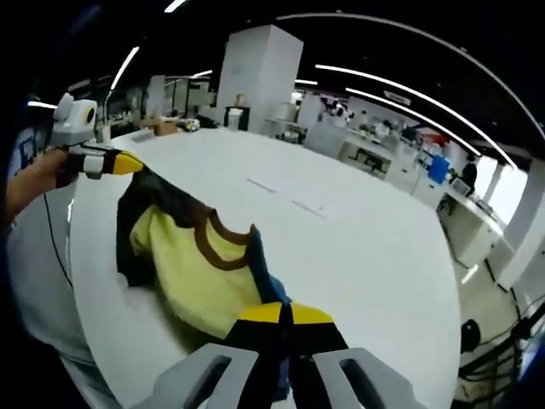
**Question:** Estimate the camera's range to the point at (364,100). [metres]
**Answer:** Estimated at 4.65 m.

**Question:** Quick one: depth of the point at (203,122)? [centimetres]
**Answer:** 121 cm, roughly.

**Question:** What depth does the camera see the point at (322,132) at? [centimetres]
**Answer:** It's 179 cm away.

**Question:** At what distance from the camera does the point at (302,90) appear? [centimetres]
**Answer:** Estimated at 514 cm.

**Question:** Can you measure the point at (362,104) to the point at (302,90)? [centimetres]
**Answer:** The distance is about 210 cm.

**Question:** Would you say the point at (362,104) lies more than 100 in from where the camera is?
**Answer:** Yes.

